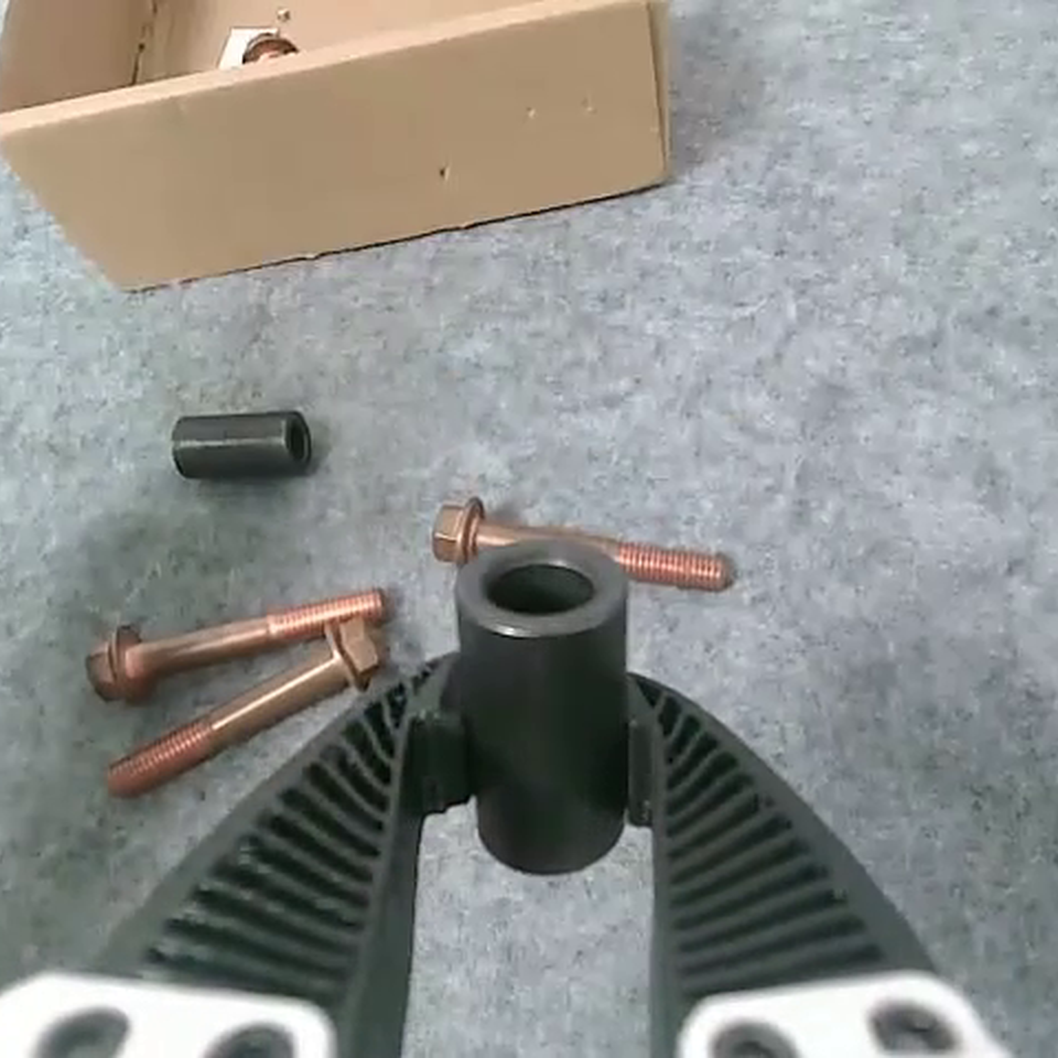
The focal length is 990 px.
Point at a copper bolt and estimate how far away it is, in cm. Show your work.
Location: (463, 530)
Endpoints: (435, 527), (727, 560)
Size in pixels = √((727 − 435)² + (560 − 527)²) = 294 px
Real size ≈ 7.5 cm
Distance from the camera = focal length × real size ÷ size in pixels = 990 × 7.5 ÷ 294 = 25.3 cm
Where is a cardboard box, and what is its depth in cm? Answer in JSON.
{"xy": [419, 115], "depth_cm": 28.3}
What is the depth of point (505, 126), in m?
0.290
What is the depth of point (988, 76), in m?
0.324
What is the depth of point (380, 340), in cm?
30.7
